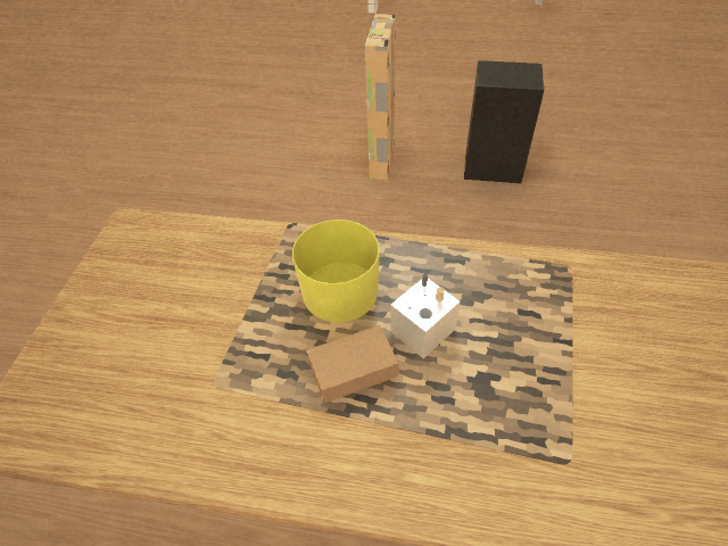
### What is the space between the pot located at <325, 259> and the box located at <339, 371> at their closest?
roughly 2.1 in

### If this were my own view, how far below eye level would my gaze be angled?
roughly 50°

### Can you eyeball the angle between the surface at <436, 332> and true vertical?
roughly 0°

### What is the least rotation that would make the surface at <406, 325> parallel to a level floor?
roughly 89°

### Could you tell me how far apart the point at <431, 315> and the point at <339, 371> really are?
roughly 6.7 in

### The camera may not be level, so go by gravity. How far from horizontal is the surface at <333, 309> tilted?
roughly 87°

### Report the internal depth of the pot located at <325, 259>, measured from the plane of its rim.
roughly 4.2 in

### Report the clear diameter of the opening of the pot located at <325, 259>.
roughly 5.6 in

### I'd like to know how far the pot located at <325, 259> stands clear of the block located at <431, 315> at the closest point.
roughly 2.2 in

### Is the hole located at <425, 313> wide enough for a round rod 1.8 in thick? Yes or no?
no

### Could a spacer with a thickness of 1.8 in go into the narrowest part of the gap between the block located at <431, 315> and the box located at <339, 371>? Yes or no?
no

